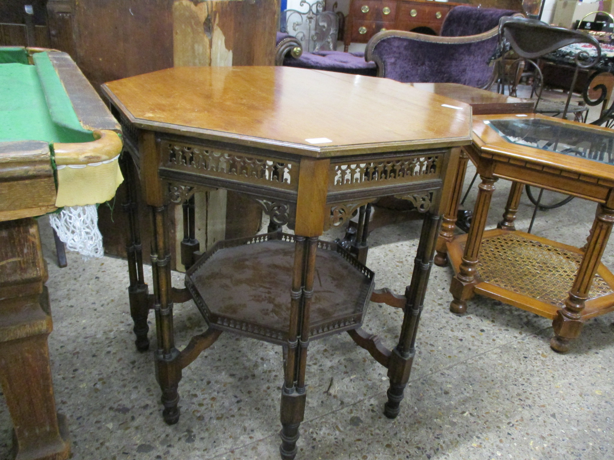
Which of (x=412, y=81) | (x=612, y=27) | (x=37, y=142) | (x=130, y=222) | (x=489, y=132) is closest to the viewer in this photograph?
(x=37, y=142)

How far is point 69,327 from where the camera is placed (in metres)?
1.74

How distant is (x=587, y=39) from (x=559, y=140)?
523 mm

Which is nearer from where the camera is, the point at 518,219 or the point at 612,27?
the point at 518,219

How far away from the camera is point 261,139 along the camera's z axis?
919mm

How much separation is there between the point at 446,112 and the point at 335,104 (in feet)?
1.03

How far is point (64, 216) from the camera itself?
812 millimetres

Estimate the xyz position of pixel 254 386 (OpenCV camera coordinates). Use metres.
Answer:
(-0.17, 0.52, 1.55)

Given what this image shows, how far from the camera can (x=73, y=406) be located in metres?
1.41

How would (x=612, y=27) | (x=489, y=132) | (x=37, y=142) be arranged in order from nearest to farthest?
(x=37, y=142) → (x=489, y=132) → (x=612, y=27)

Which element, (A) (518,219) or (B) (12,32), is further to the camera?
(A) (518,219)

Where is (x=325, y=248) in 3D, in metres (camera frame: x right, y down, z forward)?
(0.07, 0.07, 1.77)

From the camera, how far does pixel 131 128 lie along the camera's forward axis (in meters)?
1.13

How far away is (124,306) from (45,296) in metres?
0.93

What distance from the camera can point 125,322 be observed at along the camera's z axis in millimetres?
1796

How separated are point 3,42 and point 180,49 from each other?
2.77 feet

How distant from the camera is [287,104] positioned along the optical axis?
123 centimetres

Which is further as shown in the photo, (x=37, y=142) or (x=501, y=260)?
(x=501, y=260)

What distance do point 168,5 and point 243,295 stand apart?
1154 mm

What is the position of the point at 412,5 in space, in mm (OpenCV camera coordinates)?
(1250, -2673, 5586)

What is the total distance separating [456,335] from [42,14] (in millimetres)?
2268

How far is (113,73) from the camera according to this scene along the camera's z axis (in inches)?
71.8

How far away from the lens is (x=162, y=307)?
1240 mm
